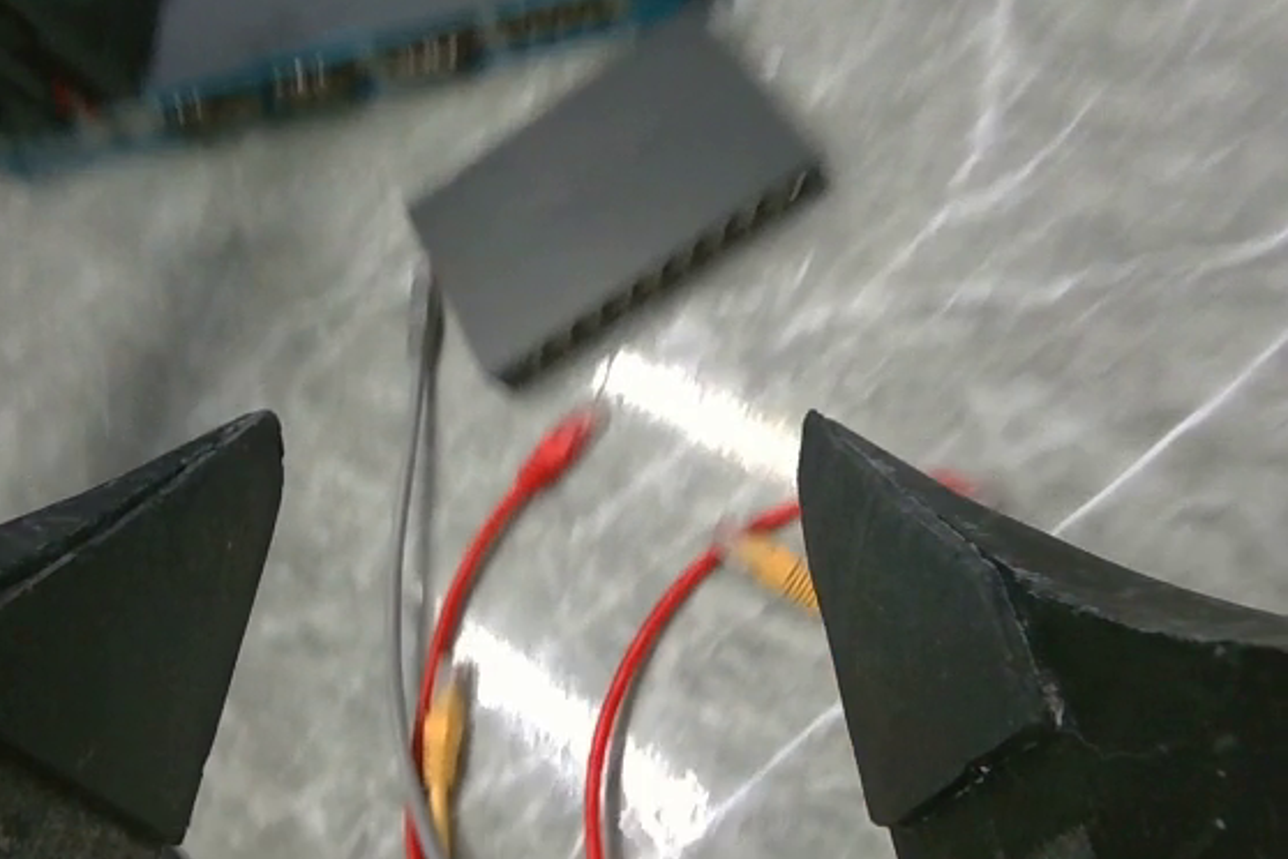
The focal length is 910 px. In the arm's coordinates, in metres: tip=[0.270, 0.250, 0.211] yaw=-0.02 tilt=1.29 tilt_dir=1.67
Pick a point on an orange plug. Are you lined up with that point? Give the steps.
Orange plug: at (774, 573)
Going straight down, the gripper lands at: (772, 571)
Error right in the image ≈ 0.000 m
Error up in the image ≈ -0.001 m
Image right, in the arm's axes = (cos(yaw), sin(yaw)) = (cos(-0.02), sin(-0.02)) = (1.000, -0.020)
Image up, in the arm's axes = (-sin(yaw), cos(yaw)) = (0.020, 1.000)
Move = error right × image right + error up × image up = 0.000 × (1.000, -0.020) + (-0.001) × (0.020, 1.000) = (0.000, -0.001) m
Target = tip + move = (0.270, 0.250) + (0.000, -0.001) = (0.270, 0.249) m
Distance to move = √(0.000² + (-0.001)²) = 0.001 m
Lined up (within 0.02 m)? 0.001 < 0.02, so yes
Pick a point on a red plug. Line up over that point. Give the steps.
Red plug: at (555, 451)
Going straight down, the gripper lands at: (772, 571)
Error right in the image ≈ -0.084 m
Error up in the image ≈ 0.051 m
Image right, in the arm's axes = (cos(yaw), sin(yaw)) = (cos(-0.02), sin(-0.02)) = (1.000, -0.020)
Image up, in the arm's axes = (-sin(yaw), cos(yaw)) = (0.020, 1.000)
Move = error right × image right + error up × image up = -0.084 × (1.000, -0.020) + 0.051 × (0.020, 1.000) = (-0.083, 0.053) m
Target = tip + move = (0.270, 0.250) + (-0.083, 0.053) = (0.187, 0.303) m
Distance to move = √((-0.083)² + 0.053²) = 0.098 m
Already lined up (within 0.02 m)? 0.098 ≥ 0.02, so no
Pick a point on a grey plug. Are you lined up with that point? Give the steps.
Grey plug: at (421, 312)
Going straight down, the gripper lands at: (772, 571)
Error right in the image ≈ -0.151 m
Error up in the image ≈ 0.123 m
Image right, in the arm's axes = (cos(yaw), sin(yaw)) = (cos(-0.02), sin(-0.02)) = (1.000, -0.020)
Image up, in the arm's axes = (-sin(yaw), cos(yaw)) = (0.020, 1.000)
Move = error right × image right + error up × image up = -0.151 × (1.000, -0.020) + 0.123 × (0.020, 1.000) = (-0.149, 0.126) m
Target = tip + move = (0.270, 0.250) + (-0.149, 0.126) = (0.121, 0.376) m
Distance to move = √((-0.149)² + 0.126²) = 0.195 m
Lined up (within 0.02 m)? 0.195 ≥ 0.02, so no
